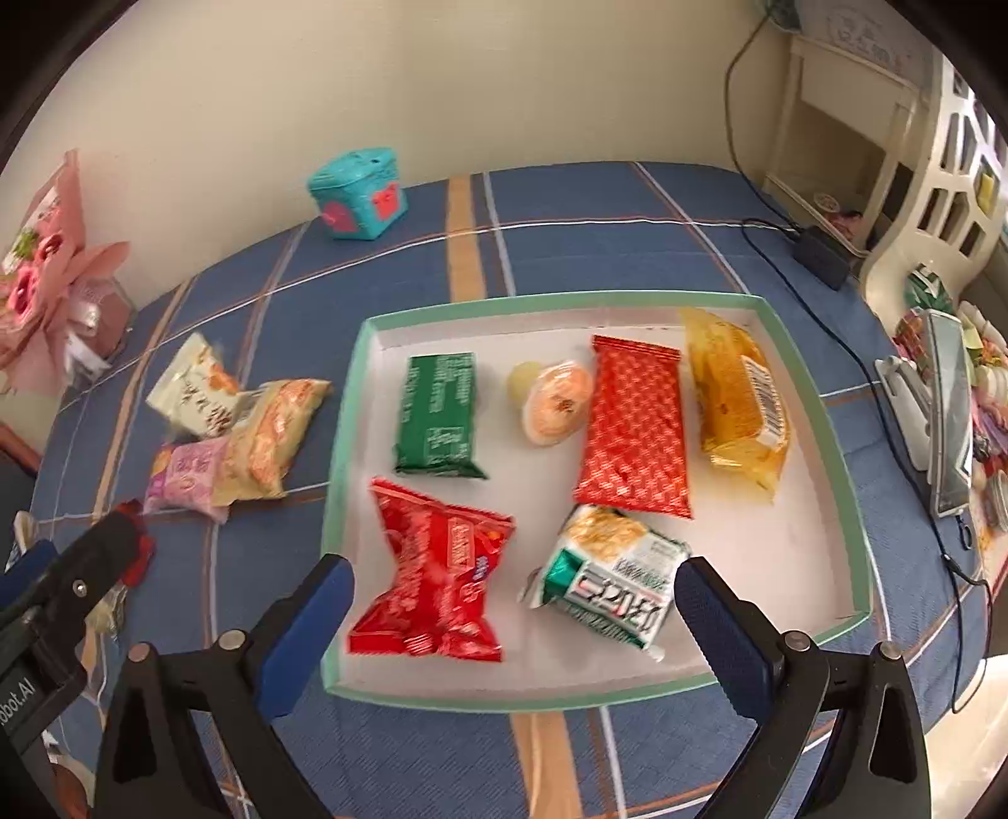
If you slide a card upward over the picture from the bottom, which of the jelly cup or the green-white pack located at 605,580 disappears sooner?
the green-white pack

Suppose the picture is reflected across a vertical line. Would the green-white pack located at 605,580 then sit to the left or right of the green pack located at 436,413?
left

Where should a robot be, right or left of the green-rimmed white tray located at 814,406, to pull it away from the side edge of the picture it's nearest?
left

